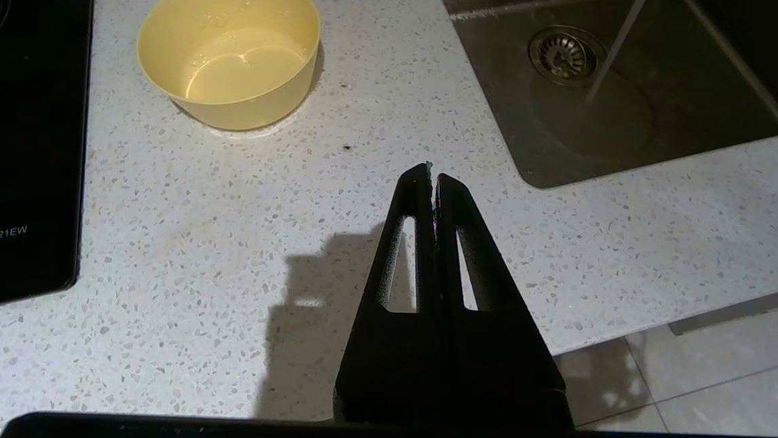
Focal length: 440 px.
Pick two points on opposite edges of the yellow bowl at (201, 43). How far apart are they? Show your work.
Real size: about 12.5 cm
Endpoints: (139, 33), (314, 63)
Apparent size = sqrt((314 - 139)^2 + (63 - 33)^2) = 178 px
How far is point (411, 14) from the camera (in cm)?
38.2
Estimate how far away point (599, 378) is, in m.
0.953
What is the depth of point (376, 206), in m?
0.295
